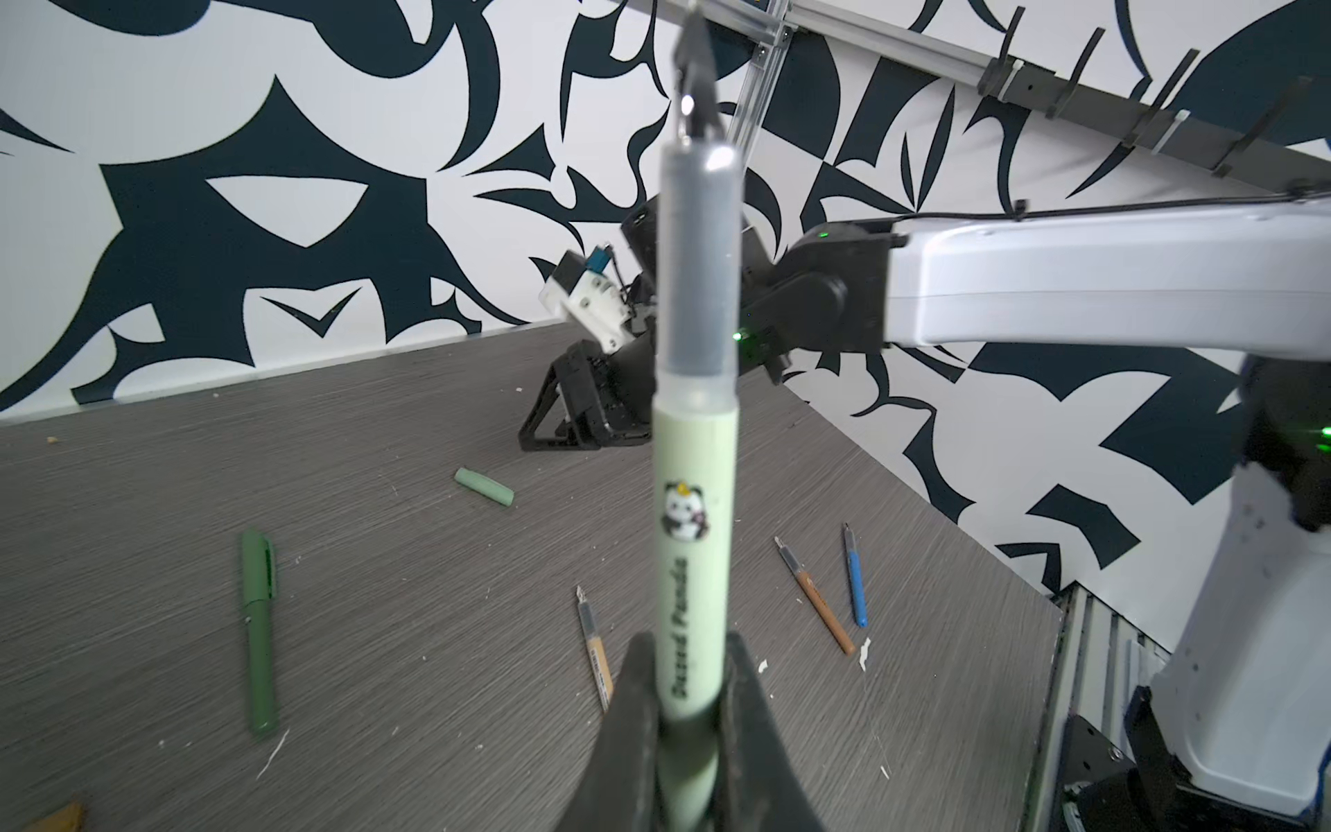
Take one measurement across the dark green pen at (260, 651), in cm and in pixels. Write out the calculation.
Physical size: about 13.4 cm
Opposite edges: (258, 531), (262, 735)
Apparent size = sqrt((262 - 258)^2 + (735 - 531)^2) = 204 px
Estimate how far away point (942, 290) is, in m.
0.231
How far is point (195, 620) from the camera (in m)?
0.308
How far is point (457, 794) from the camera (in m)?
0.285
